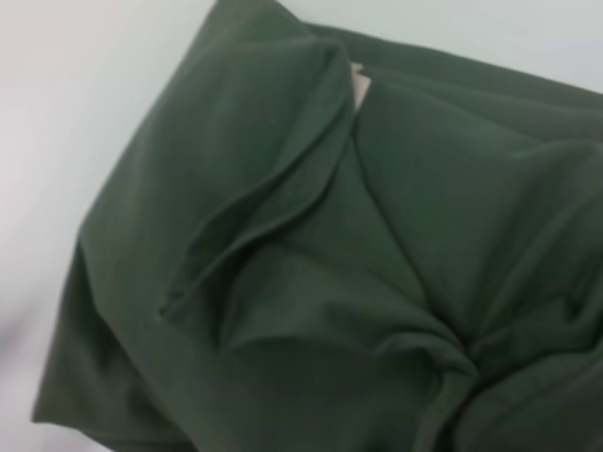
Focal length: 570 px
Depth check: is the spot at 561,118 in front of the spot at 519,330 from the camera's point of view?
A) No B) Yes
A)

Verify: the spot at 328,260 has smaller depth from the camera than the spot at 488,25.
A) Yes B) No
A)

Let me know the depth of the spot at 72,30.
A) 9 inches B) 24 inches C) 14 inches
C)

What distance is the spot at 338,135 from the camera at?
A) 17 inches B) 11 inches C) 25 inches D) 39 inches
B)

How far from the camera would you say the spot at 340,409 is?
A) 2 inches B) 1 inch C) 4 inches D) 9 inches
D)

